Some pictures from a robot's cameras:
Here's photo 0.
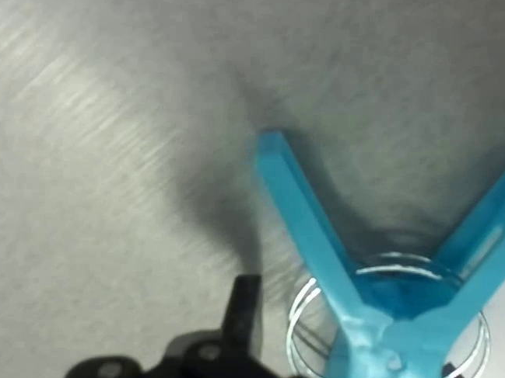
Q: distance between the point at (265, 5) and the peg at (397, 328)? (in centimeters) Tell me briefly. 8.7 cm or so.
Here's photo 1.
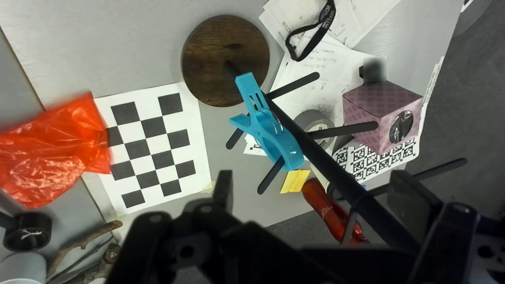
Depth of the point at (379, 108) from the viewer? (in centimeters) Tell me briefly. Maybe 62.1 cm.
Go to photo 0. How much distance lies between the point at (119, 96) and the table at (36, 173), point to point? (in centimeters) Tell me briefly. 3.0 cm
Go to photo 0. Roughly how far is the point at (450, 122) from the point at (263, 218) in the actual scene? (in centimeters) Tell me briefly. About 5.4 cm apart.
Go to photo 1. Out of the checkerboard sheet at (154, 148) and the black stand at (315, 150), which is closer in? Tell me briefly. Going with the black stand.
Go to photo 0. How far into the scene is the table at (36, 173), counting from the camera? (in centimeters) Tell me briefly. About 15.0 cm.
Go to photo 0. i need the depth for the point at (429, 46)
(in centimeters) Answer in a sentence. The depth is 13.4 cm.
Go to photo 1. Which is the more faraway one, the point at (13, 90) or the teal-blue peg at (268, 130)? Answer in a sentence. The point at (13, 90) lies farther out.
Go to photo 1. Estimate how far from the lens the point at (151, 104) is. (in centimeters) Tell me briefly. 52.8 cm or so.
